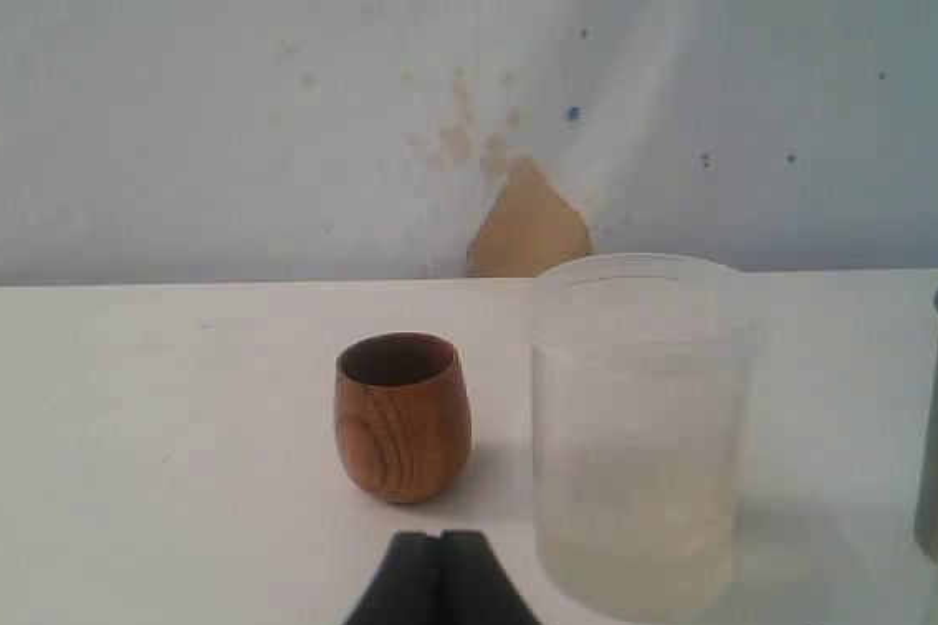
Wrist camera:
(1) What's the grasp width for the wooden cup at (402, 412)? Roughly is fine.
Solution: about 7 cm
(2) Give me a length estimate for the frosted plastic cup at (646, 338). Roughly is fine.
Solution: about 16 cm
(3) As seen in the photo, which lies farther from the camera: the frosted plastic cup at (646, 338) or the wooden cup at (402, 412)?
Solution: the wooden cup
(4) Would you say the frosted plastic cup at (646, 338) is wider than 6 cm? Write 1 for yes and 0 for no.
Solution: 1
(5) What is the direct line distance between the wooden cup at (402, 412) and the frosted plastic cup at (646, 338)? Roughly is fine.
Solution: about 14 cm
